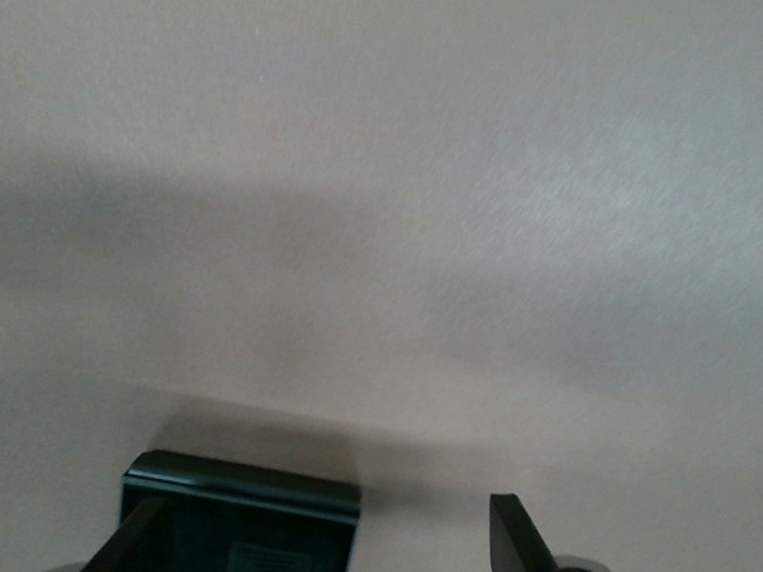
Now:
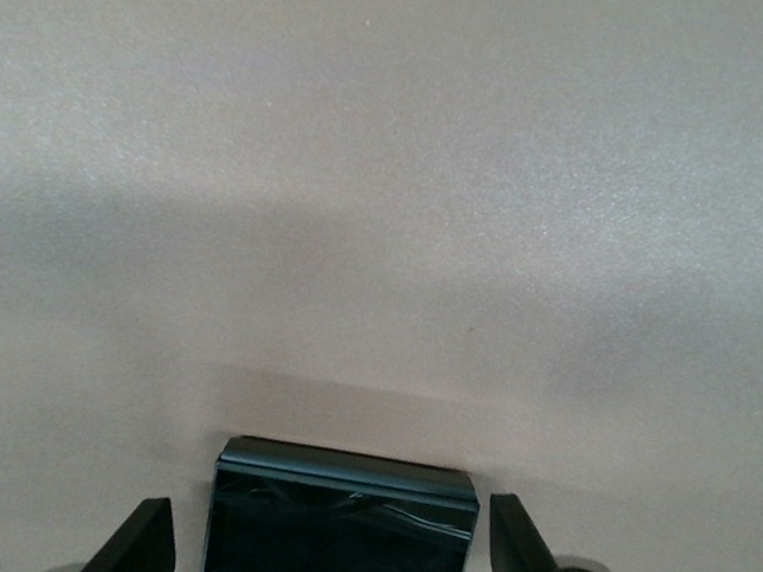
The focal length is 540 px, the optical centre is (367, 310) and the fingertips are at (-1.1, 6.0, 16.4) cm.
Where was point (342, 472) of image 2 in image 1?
[240, 485]
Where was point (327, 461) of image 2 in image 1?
[230, 475]
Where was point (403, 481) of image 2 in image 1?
[294, 493]
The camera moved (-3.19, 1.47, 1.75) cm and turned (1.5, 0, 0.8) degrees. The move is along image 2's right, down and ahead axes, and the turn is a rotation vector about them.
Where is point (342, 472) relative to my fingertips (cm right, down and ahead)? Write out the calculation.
In image 1: (240, 485)
Lens distortion: small
With the camera's turn undone = (240, 485) rotated by (-1.5, 0, -0.8) degrees = (241, 503)
Parallax in x = 241 - 342 = -101 px
Pixels from centre = 241 - 367 = -126 px
Depth = (focal length × move right - pixels from centre × move ahead) / parallax = (540 × (-3.19) - (-126) × 1.75) / (-101) = (-1722.6 - (-220.5)) / (-101) = -1502.1 / (-101) = 14.9 cm
Right of the camera = (x - centre x) × depth / focal length = (342 - 367) × 14.9 / 540 = -0.7 cm
Down from the camera = (y - centre y) × depth / focal length = (472 - 310) × 14.9 / 540 = 4.5 cm
Offset = (right, down, depth) - fingertips = (-0.7, 4.5, 14.9) - (-1.1, 6.0, 16.4) = (0.4, -1.5, -1.5) cm
Is that point where the fingertips would close? maybe
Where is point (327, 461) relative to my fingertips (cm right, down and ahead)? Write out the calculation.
In image 1: (230, 475)
Lens distortion: small
With the camera's turn undone = (230, 475) rotated by (-1.5, 0, -0.8) degrees = (231, 493)
Parallax in x = 231 - 327 = -96 px
Pixels from centre = 231 - 367 = -136 px
Depth = (focal length × move right - pixels from centre × move ahead) / parallax = (540 × (-3.19) - (-136) × 1.75) / (-96) = (-1722.6 - (-238)) / (-96) = -1484.6 / (-96) = 15.5 cm
Right of the camera = (x - centre x) × depth / focal length = (327 - 367) × 15.5 / 540 = -1.1 cm
Down from the camera = (y - centre y) × depth / focal length = (461 - 310) × 15.5 / 540 = 4.3 cm
Offset = (right, down, depth) - fingertips = (-1.1, 4.3, 15.5) - (-1.1, 6.0, 16.4) = (0.0, -1.7, -0.9) cm
Is that point where the fingertips would close? maybe
